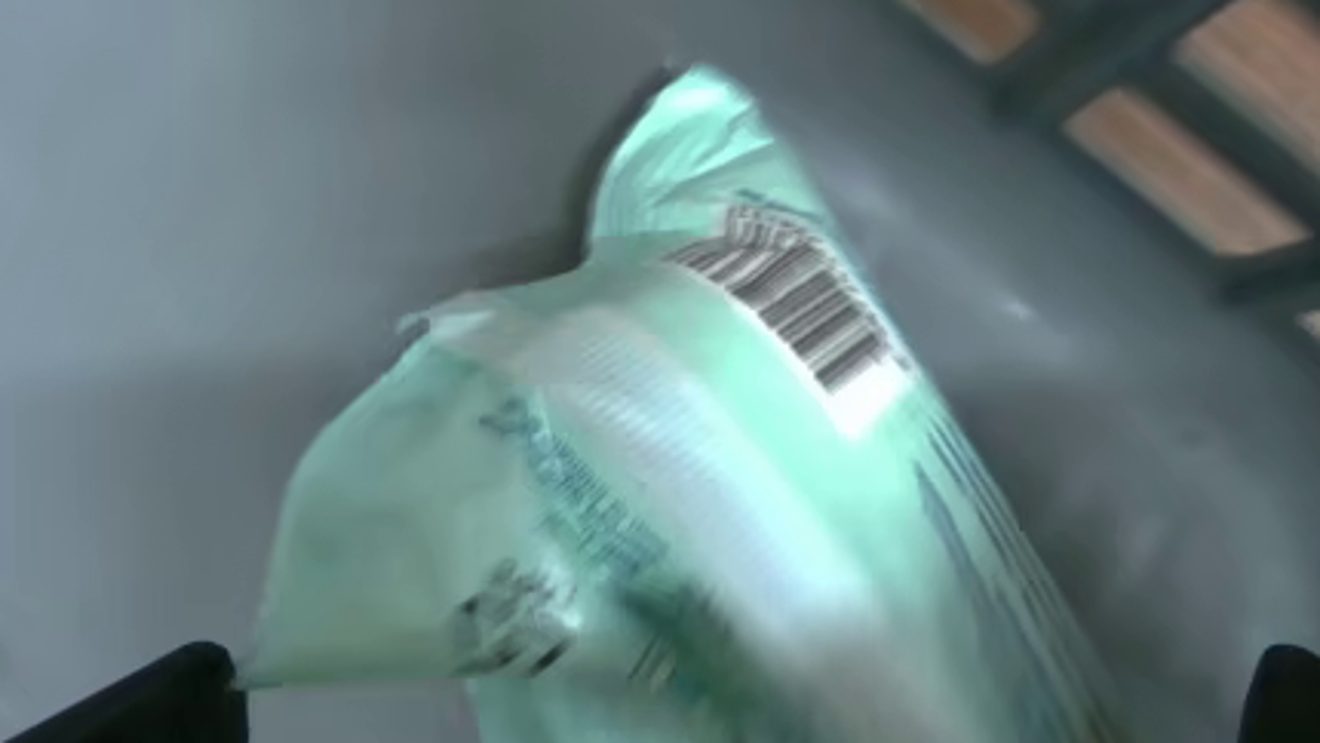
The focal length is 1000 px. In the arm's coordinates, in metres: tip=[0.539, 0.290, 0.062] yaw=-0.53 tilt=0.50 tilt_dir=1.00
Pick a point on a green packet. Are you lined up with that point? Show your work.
Green packet: at (646, 514)
Spot straight below the gripper: (714, 637)
Gap right in the image ≈ -0.009 m
Gap up in the image ≈ 0.015 m
Image right, in the arm's axes = (cos(yaw), sin(yaw)) = (cos(-0.53), sin(-0.53)) = (0.863, -0.506)
Image up, in the arm's axes = (-sin(yaw), cos(yaw)) = (0.506, 0.863)
Move = gap right * image right + gap up * image up = -0.009 * (0.863, -0.506) + 0.015 * (0.506, 0.863) = (0.000, 0.017) m
Goal = tip + move = (0.539, 0.290) + (0.000, 0.017) = (0.539, 0.307) m
Length of the move = sqrt(0.000^2 + 0.017^2) = 0.017 m
Lined up (within 0.02 m)? 0.017 < 0.02, so yes
